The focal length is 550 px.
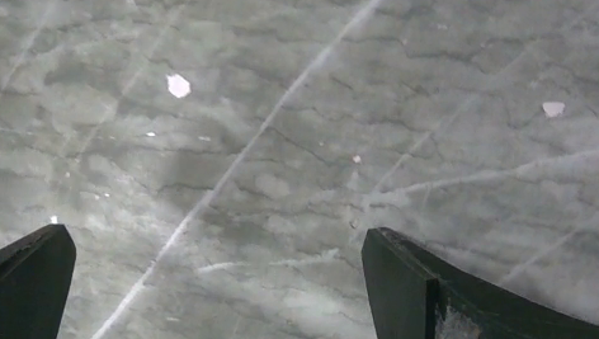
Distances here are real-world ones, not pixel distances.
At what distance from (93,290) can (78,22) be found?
0.090m

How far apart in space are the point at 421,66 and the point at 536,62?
2.6 centimetres

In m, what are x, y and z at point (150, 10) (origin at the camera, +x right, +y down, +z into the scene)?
(-0.043, -0.046, 0.155)

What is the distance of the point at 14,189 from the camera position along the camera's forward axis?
7.19 inches

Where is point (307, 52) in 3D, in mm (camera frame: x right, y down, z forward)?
(2, -31, 148)

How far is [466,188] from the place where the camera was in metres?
0.147

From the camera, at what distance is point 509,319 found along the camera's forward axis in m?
0.084

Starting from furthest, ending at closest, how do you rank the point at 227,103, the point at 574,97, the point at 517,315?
the point at 227,103, the point at 574,97, the point at 517,315

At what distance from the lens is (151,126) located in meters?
0.164

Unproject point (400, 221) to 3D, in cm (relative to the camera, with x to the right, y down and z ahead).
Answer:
(2.7, 1.4, 15.3)

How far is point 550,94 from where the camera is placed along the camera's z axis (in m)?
0.137

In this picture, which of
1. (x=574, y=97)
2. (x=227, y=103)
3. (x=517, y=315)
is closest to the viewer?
(x=517, y=315)

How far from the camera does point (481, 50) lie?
0.453ft

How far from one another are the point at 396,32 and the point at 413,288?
6.6 cm

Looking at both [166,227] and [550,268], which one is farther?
[166,227]

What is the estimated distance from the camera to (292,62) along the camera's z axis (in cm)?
15.0

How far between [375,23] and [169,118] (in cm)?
6.5

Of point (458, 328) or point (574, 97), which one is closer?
point (458, 328)

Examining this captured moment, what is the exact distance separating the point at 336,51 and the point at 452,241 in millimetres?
59

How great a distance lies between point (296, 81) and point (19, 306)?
0.088 meters

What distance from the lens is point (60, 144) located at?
174 mm

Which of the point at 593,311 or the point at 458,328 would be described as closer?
the point at 458,328

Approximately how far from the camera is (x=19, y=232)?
0.187 metres
